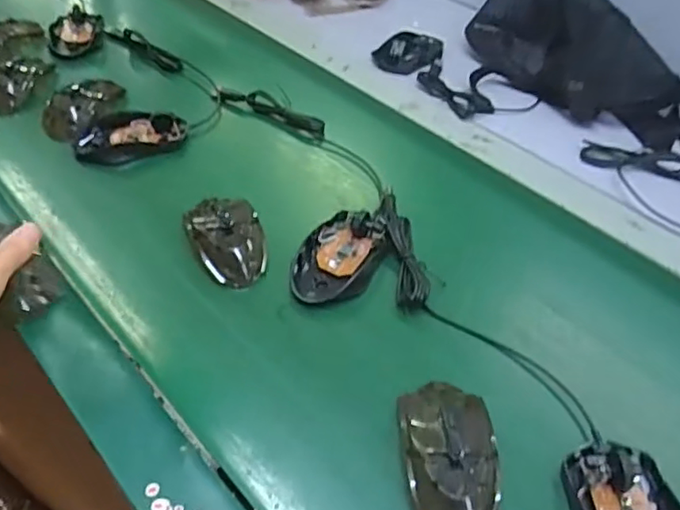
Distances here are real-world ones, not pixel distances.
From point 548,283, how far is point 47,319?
1.605 feet

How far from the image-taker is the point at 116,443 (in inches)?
15.94

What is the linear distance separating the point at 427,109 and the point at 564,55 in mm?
164

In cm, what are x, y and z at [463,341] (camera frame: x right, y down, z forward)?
(9.7, 6.8, 48.1)

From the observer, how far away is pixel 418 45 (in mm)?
819

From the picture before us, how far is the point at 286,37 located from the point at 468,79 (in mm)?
264

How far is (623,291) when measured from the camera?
23.71 inches

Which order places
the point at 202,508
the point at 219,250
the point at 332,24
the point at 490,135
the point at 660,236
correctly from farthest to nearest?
the point at 332,24
the point at 490,135
the point at 660,236
the point at 219,250
the point at 202,508

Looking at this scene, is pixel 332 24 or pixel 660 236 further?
pixel 332 24

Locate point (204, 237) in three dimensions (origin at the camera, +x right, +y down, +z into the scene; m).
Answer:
(-0.114, -0.014, 0.516)

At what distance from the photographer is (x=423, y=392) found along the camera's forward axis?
0.43 metres

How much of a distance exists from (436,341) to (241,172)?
285 millimetres

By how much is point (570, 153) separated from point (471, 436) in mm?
385

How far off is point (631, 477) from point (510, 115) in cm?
44.9

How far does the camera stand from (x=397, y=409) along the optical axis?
16.92 inches

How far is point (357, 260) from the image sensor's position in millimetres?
524

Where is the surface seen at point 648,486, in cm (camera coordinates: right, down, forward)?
(19.7, 14.8, 39.2)

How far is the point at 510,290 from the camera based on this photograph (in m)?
0.70

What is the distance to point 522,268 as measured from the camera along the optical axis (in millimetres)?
681

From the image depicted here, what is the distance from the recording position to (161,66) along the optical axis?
769 mm

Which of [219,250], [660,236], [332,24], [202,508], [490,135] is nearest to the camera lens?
[202,508]

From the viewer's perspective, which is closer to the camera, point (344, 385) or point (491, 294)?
point (344, 385)

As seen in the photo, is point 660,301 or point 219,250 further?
point 660,301
